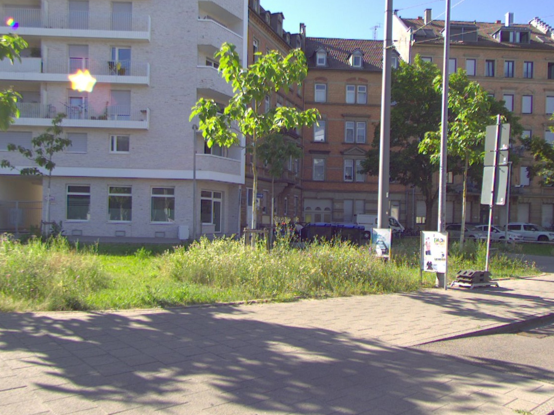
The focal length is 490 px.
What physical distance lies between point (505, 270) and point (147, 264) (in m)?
10.4

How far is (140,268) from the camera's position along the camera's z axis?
479 inches

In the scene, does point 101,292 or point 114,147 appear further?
point 114,147

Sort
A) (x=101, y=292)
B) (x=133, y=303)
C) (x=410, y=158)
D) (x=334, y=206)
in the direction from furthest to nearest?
(x=334, y=206)
(x=410, y=158)
(x=101, y=292)
(x=133, y=303)

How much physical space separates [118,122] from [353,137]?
24647mm

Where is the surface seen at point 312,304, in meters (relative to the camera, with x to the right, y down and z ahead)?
(0.57, 1.52, 7.88)

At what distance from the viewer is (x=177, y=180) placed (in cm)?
3205

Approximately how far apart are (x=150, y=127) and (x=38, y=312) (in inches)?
1041

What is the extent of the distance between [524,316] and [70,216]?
29493mm

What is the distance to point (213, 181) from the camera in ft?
111

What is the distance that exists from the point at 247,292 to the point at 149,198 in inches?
982

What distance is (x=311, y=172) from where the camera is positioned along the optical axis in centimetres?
4745

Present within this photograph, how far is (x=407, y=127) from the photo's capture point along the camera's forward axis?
3040 centimetres

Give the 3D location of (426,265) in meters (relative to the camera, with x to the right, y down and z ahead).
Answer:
(3.47, 1.31, 11.38)

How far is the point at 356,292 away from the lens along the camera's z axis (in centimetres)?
935

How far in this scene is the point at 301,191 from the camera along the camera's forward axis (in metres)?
47.1

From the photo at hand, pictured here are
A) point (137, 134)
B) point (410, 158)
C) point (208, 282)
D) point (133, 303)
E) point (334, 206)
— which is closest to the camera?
point (133, 303)

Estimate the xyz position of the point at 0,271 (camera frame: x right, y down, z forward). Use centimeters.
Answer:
(-470, 104, 812)

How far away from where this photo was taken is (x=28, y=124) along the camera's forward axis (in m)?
30.7

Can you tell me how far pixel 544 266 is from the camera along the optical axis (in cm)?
1761

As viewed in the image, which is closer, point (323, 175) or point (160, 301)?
point (160, 301)

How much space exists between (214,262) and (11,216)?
2826 cm

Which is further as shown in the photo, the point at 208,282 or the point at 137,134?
the point at 137,134
